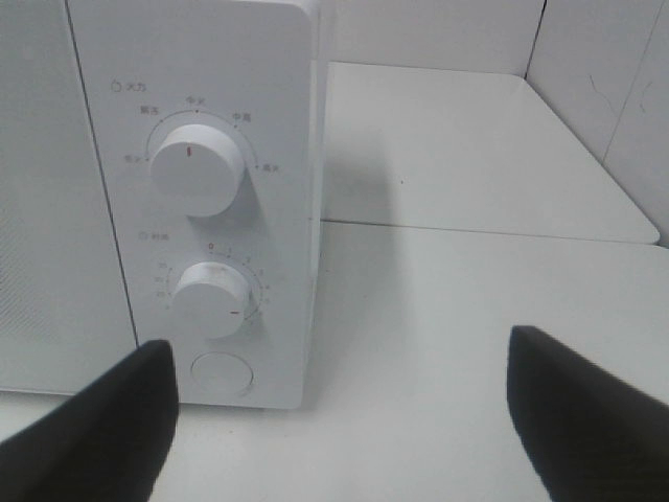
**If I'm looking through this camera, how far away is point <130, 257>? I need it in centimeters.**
About 26.3 cm.

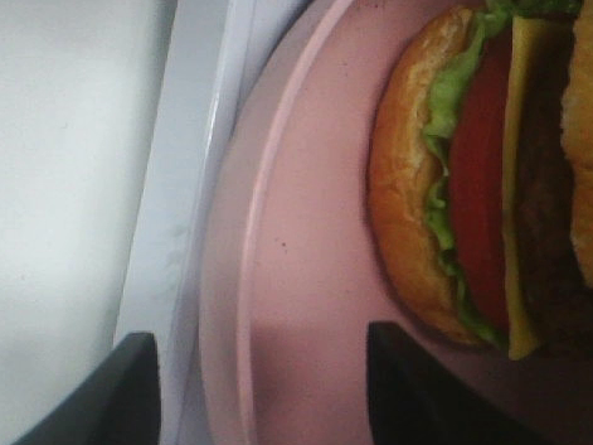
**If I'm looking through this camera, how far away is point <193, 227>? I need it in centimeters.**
About 15.5 cm.

